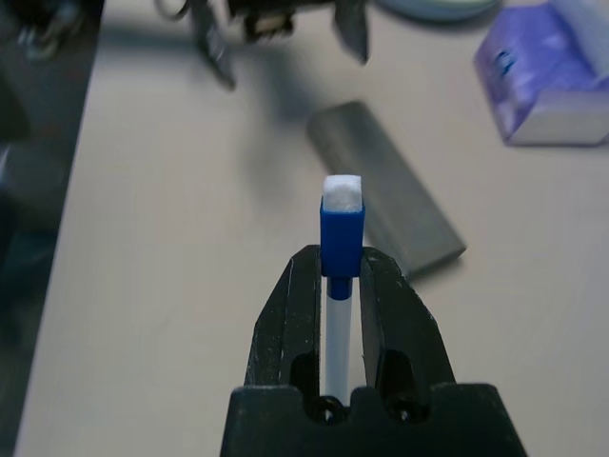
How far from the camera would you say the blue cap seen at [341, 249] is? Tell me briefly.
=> The blue cap seen at [341, 249] is at a depth of 12.2 cm.
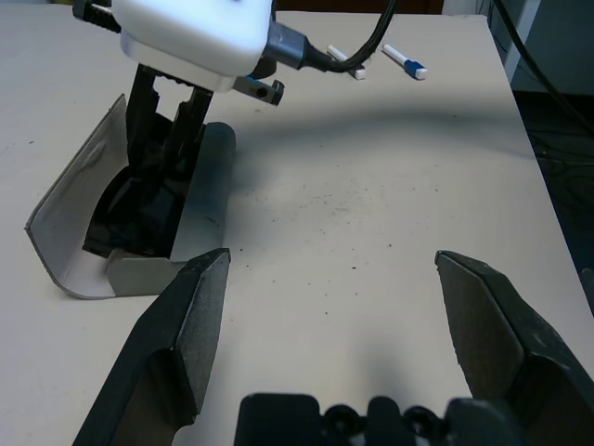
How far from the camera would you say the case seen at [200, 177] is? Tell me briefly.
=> The case seen at [200, 177] is at a depth of 23.2 cm.
